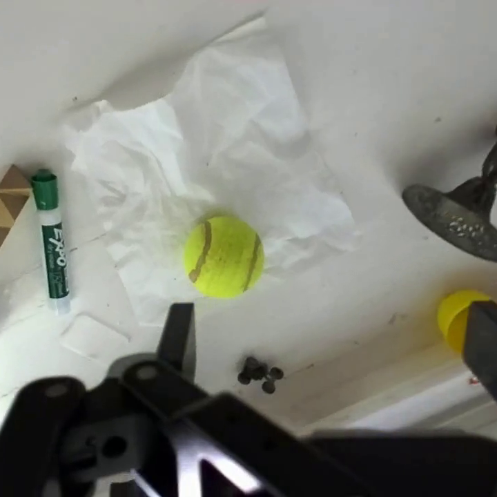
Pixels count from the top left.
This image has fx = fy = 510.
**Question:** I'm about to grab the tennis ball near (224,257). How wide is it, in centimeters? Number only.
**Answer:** 6.1

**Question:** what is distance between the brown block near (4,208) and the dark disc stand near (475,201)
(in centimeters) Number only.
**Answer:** 34.8

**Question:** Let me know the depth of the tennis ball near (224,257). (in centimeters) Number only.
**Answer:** 36.4

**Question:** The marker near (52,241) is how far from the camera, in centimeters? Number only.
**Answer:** 38.0

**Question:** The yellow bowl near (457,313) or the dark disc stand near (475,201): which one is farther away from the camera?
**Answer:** yellow bowl

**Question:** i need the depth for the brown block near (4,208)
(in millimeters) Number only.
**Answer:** 358

